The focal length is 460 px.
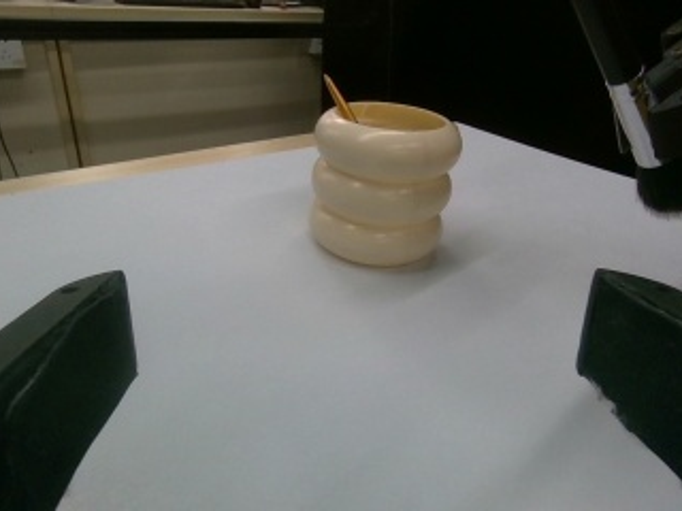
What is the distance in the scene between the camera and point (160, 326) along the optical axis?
0.850 feet

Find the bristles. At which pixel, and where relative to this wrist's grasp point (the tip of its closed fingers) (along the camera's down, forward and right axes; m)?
(672, 190), offset (-0.035, 0.089, 0.137)

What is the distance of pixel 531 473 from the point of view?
20.5 centimetres

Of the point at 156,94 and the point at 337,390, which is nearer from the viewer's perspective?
the point at 337,390

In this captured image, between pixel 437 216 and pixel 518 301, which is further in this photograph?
pixel 437 216

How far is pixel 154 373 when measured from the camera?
229mm

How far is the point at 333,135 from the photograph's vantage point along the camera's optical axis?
11.97 inches

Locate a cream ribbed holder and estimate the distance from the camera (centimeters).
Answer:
[382, 184], 30.8 centimeters

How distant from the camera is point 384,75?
1528 mm

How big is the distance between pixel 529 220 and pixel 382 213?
193mm

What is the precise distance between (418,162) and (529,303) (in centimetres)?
12.2

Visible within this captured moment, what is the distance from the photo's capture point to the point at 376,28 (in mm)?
1441

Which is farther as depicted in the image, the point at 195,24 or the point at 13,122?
the point at 13,122

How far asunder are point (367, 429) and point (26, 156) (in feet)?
4.87

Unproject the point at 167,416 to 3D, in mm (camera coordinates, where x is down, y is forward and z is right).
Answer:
(74, 208, -80)

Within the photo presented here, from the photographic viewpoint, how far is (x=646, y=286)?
8.3 centimetres

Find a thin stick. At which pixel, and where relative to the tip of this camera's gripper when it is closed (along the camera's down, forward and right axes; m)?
(339, 99), offset (-0.120, 0.218, -0.003)

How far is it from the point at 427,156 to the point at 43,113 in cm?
140.2

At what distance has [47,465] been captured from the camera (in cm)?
5.9

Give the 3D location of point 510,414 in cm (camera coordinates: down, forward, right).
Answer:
(7.8, 23.4, 8.3)
